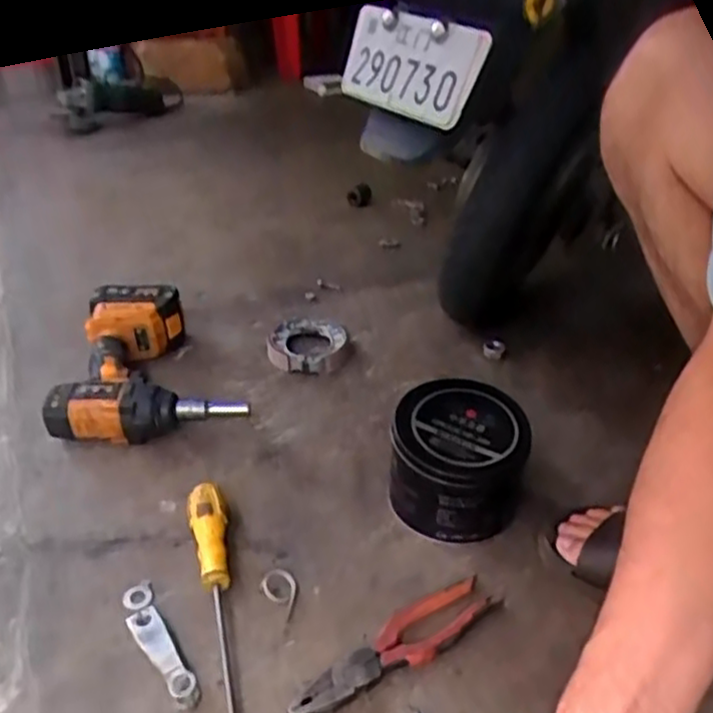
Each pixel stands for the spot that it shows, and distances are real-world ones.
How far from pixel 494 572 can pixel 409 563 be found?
78 mm

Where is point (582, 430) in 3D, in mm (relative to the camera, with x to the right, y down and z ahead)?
(266, 87, 834)

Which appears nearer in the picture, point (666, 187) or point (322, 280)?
point (666, 187)

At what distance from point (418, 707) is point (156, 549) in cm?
28.3

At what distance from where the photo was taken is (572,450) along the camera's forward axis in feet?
2.64

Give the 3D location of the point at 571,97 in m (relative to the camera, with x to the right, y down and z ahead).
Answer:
(0.228, -0.274, 0.758)

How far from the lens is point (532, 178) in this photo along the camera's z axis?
2.581ft

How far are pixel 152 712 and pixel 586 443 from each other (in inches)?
21.03

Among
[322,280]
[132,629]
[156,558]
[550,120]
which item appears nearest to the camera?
[132,629]

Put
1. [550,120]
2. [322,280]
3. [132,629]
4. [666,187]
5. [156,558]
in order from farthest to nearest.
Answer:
[322,280] → [550,120] → [156,558] → [132,629] → [666,187]

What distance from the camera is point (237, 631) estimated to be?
0.58 m

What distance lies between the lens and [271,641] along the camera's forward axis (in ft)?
1.90

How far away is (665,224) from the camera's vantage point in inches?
20.32

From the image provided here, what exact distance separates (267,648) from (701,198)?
0.48 m

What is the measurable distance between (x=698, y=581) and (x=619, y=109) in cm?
34.0

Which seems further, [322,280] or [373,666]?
[322,280]

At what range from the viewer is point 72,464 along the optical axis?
76.3cm

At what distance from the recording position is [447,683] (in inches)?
21.58

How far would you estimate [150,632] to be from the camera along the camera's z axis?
0.57 m

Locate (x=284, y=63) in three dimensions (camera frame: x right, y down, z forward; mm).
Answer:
(-270, -1108, 2729)

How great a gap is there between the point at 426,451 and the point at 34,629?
14.38 inches

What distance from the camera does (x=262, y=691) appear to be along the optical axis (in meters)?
0.54
